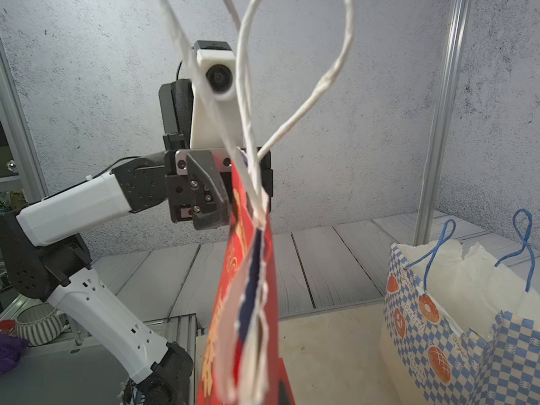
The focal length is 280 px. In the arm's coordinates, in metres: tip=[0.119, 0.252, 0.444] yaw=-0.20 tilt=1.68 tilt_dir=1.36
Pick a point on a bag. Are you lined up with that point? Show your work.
Bag: at (476, 347)
Where the gripper would land, going straight down: (271, 387)
Gap right in the image ≈ 0.254 m
Gap up in the image ≈ 0.214 m
Image right, in the arm's axes = (cos(yaw), sin(yaw)) = (cos(-0.20), sin(-0.20)) = (0.980, -0.199)
Image up, in the arm's axes = (-sin(yaw), cos(yaw)) = (0.199, 0.980)
Move = gap right × image right + gap up × image up = 0.254 × (0.980, -0.199) + 0.214 × (0.199, 0.980) = (0.292, 0.159) m
Target = tip + move = (0.119, 0.252) + (0.292, 0.159) = (0.411, 0.411) m
Length of the move = √(0.292² + 0.159²) = 0.332 m
Lined up (within 0.02 m)? 0.332 ≥ 0.02, so no
